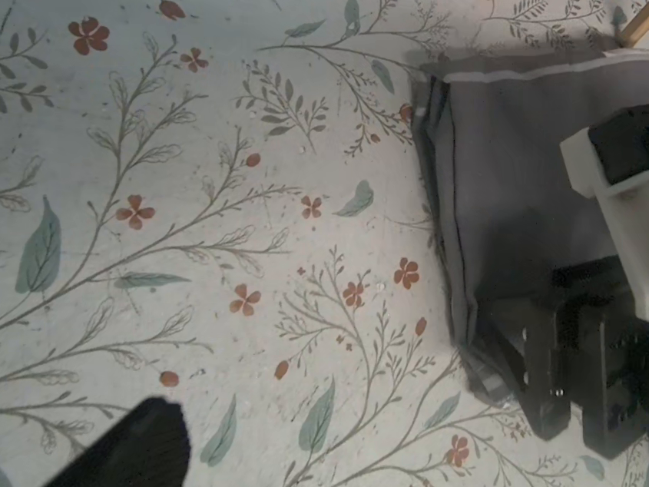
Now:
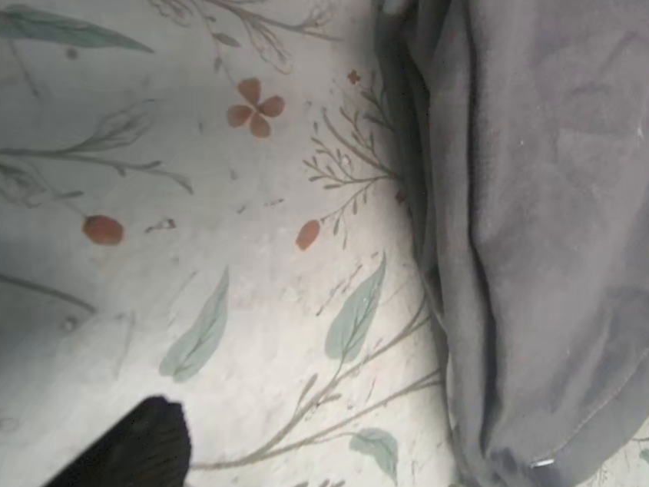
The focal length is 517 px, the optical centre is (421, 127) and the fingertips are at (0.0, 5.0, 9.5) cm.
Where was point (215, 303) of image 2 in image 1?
[229, 417]
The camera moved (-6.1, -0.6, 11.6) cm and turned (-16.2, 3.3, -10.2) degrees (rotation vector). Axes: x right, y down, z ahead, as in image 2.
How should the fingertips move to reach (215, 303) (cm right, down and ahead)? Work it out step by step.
Same point in image 1: (229, 417)
Lens distortion: small, but non-square pixels can throw off triangulation
Depth ≈ 12.6 cm
Right of the camera ≈ -5.0 cm
Down from the camera ≈ 4.0 cm
Offset = (right, down, depth) - fingertips = (-5.0, 4.0, 12.6) - (0.0, 5.0, 9.5) = (-5.0, -1.0, 3.1) cm
Between the fingers? no
